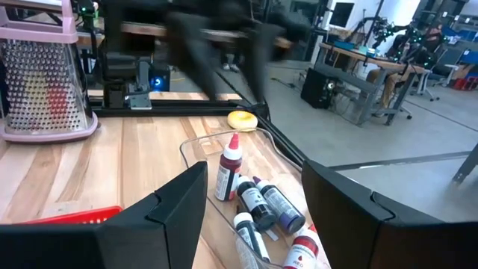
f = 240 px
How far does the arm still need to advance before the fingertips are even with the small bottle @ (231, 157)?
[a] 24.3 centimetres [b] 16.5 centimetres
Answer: a
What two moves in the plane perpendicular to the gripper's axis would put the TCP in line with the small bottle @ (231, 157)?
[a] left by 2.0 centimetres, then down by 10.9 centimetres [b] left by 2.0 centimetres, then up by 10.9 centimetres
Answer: a
